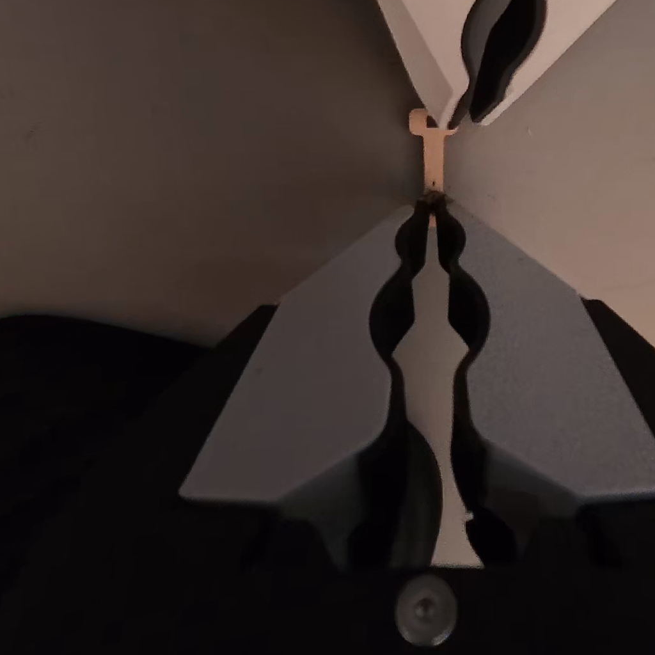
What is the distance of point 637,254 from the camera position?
5.85 inches

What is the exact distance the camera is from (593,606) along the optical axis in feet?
0.166

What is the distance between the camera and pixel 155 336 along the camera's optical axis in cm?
19.5

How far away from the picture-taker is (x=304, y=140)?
15.9 cm

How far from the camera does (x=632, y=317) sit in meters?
0.157

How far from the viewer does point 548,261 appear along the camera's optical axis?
0.156 metres

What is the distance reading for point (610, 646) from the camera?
0.048 meters

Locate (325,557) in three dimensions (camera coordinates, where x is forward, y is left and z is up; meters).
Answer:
(0.064, -0.001, -0.025)

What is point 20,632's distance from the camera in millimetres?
65

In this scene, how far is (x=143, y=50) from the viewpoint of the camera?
0.521ft
